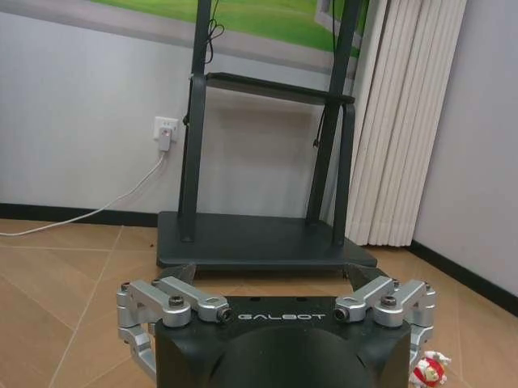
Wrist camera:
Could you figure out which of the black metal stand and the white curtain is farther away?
The white curtain
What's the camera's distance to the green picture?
~1.203 m
